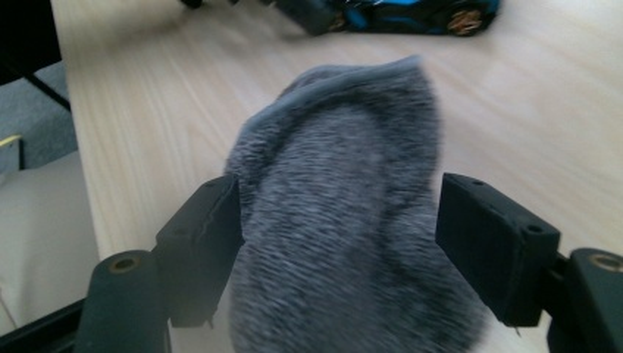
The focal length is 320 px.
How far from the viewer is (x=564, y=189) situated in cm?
14.8

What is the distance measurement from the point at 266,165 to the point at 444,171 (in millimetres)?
92

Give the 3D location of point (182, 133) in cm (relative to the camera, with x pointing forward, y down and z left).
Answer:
(20.8, -2.8, 8.4)

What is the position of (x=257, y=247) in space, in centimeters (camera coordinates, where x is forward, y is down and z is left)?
(14.2, 3.2, 2.4)

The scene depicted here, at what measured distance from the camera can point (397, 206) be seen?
14.9 cm

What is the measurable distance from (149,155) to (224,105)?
0.189 feet

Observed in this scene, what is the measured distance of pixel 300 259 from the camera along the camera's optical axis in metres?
0.142

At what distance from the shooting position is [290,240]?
5.70 inches

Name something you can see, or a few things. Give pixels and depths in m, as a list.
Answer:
- grey sock (346, 236): 0.140 m

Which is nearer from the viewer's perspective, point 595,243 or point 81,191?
point 595,243

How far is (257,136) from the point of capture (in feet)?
0.577

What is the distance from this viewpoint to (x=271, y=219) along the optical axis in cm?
15.2

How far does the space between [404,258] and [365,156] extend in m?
0.061

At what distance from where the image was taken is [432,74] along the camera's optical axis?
199 millimetres

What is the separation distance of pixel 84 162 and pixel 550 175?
0.890 ft

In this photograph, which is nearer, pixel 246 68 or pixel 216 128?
pixel 216 128

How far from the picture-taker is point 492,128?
171 millimetres
